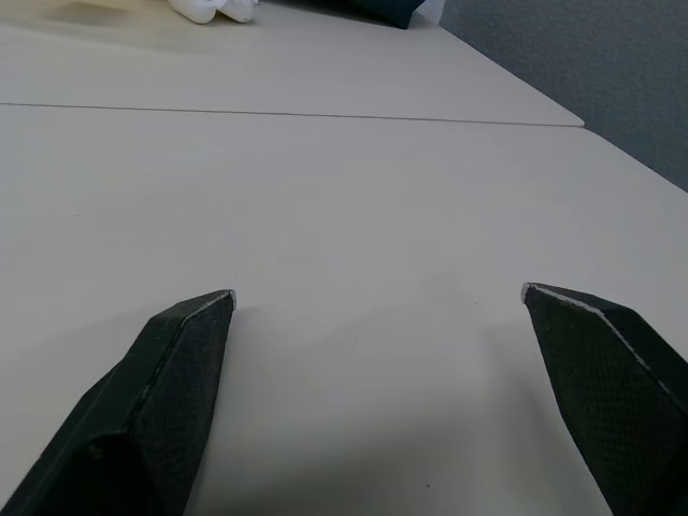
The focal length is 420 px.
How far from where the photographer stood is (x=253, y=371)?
0.325 feet

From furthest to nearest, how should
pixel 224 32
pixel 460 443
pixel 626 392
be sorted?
1. pixel 224 32
2. pixel 460 443
3. pixel 626 392

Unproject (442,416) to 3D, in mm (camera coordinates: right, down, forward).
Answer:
(23, 37, 100)

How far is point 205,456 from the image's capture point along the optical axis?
0.080m

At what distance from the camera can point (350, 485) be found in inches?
3.32

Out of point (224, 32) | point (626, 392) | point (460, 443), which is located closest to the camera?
point (626, 392)

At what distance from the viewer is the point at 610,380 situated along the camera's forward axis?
0.230 ft

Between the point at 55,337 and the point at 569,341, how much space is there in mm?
112

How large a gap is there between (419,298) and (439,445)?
4.6cm

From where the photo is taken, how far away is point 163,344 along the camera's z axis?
68mm

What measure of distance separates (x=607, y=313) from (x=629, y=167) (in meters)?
0.246

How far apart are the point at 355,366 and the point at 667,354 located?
6.5 centimetres

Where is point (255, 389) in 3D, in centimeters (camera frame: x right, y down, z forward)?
(-2.1, 3.0, 9.6)

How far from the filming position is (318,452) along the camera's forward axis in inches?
3.49

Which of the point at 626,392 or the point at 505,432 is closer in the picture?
the point at 626,392

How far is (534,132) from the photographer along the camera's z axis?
279mm

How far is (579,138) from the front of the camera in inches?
11.45

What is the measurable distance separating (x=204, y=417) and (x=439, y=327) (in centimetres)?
6.8

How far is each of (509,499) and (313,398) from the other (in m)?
0.047

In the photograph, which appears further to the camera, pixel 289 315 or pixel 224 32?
pixel 224 32

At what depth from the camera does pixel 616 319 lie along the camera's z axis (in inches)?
2.82

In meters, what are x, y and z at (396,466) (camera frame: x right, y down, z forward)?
(0.011, 0.044, 0.089)
